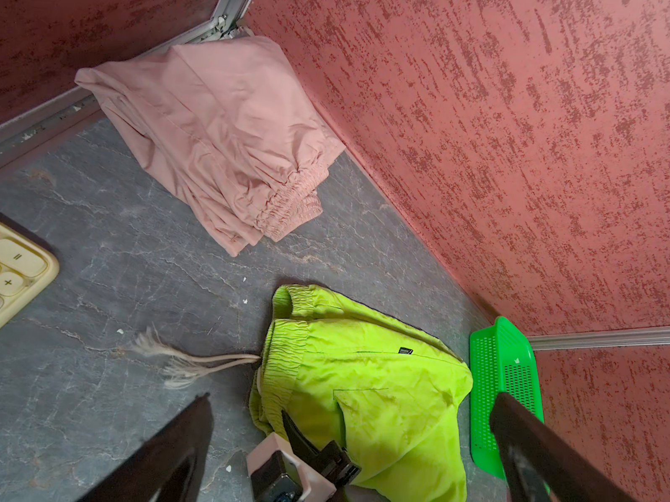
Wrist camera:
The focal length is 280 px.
**Question:** which way does the lime green shorts at [370, 385] need to move to get to the frayed white drawstring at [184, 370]? left or right?
**Answer:** Left

**Question:** If the robot picked up the lime green shorts at [370, 385] and set it down at the frayed white drawstring, would the object move farther from the camera or closer to the camera?
**Answer:** Closer

